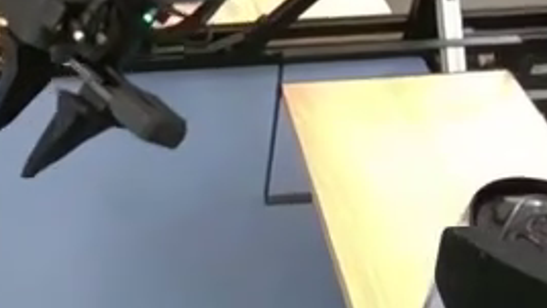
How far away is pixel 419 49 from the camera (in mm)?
858

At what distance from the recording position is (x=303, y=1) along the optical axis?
2.748ft

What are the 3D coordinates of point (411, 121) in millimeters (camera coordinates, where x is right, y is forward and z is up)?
(107, 567, 27)

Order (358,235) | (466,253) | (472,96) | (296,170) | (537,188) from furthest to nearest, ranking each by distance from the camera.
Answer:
(296,170)
(472,96)
(358,235)
(537,188)
(466,253)

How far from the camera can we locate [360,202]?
495 millimetres

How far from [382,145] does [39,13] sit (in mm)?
282

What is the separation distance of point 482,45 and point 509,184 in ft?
1.852

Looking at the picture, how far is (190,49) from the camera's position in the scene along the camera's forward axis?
84.9 centimetres

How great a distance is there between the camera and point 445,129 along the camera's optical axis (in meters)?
0.564

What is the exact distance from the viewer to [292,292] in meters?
0.630

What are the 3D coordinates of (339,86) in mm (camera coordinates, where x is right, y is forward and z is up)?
(54, 596, 59)

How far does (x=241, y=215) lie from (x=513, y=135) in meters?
0.263

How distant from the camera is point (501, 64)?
86.2cm

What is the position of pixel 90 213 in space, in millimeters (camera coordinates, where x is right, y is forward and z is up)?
(-189, 664, -62)

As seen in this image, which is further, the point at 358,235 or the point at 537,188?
the point at 358,235

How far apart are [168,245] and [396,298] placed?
278 mm

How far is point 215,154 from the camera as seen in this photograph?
74.9 centimetres

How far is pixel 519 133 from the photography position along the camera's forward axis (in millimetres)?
569

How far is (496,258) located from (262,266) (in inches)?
21.90

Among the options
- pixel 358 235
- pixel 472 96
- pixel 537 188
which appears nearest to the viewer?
pixel 537 188

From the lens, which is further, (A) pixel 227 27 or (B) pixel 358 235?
(A) pixel 227 27

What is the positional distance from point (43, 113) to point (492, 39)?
0.540m

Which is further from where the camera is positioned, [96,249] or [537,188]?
[96,249]
